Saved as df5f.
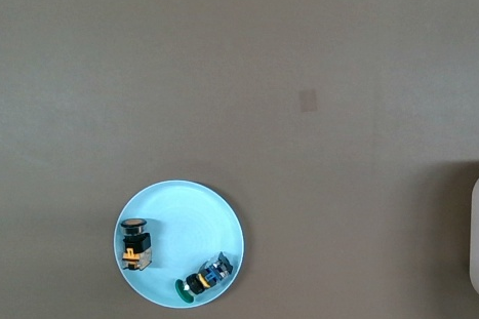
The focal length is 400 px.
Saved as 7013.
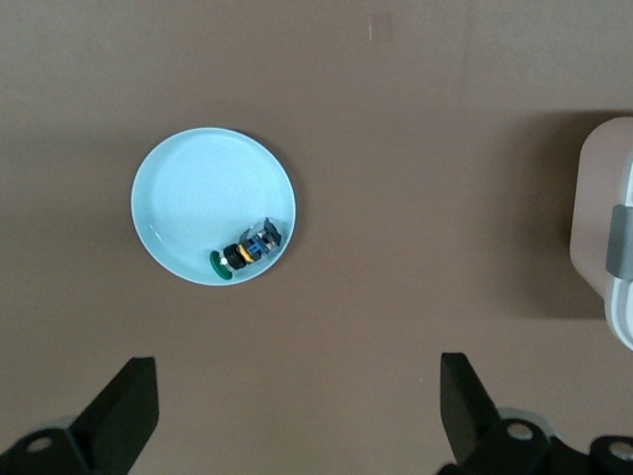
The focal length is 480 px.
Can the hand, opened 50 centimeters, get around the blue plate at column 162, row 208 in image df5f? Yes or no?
yes
